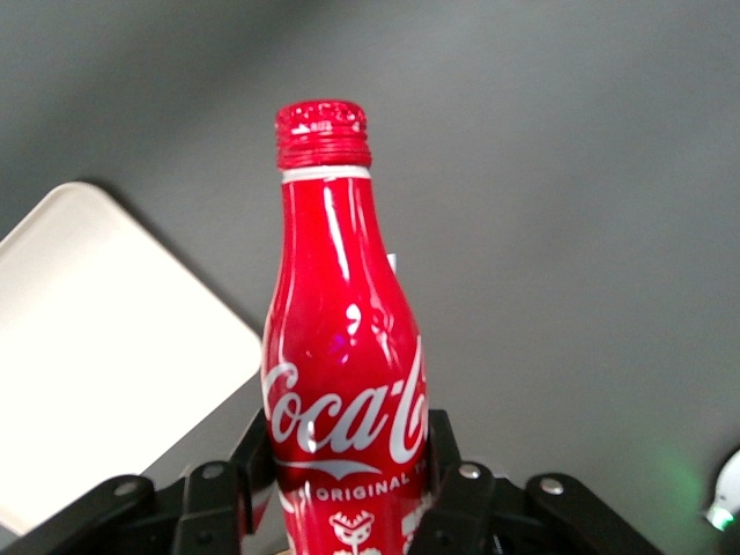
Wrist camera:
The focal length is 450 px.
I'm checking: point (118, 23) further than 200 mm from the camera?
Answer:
Yes
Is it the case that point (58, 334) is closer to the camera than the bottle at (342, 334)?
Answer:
No
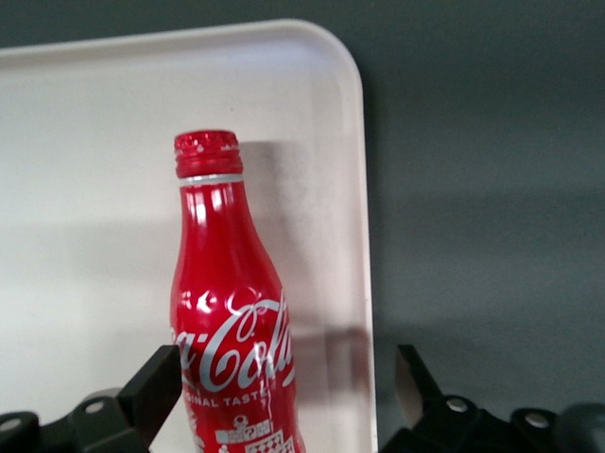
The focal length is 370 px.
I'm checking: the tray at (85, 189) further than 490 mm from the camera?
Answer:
No
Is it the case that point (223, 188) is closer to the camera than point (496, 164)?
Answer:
Yes
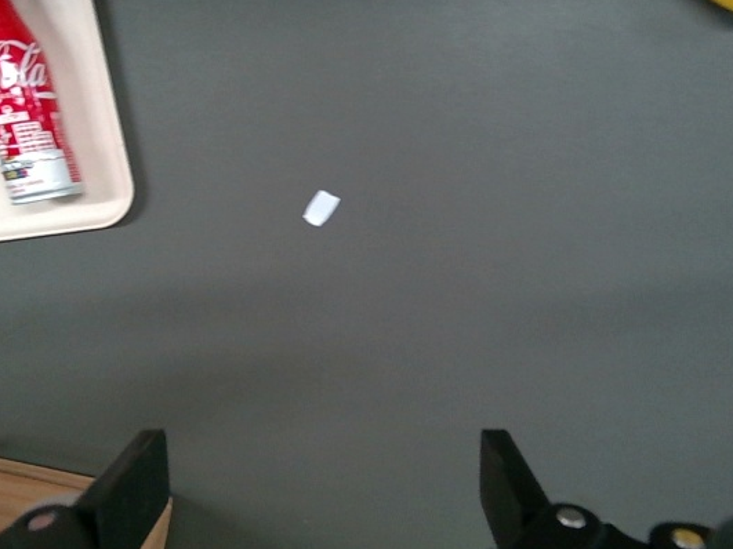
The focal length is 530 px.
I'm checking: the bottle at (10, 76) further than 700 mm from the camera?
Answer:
No
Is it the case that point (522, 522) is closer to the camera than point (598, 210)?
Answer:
Yes
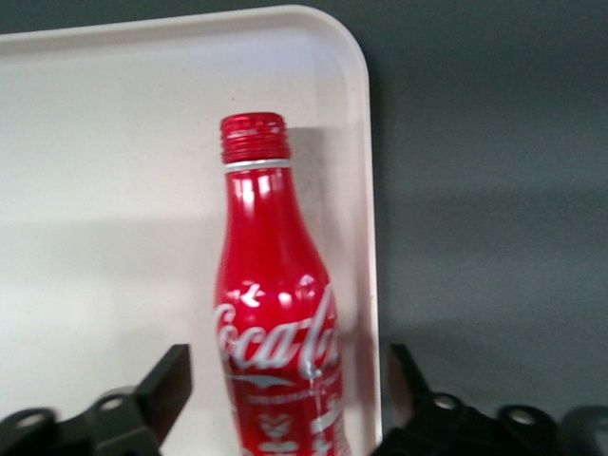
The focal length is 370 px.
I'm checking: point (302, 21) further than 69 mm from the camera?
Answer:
Yes
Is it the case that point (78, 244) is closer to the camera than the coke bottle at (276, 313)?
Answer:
No
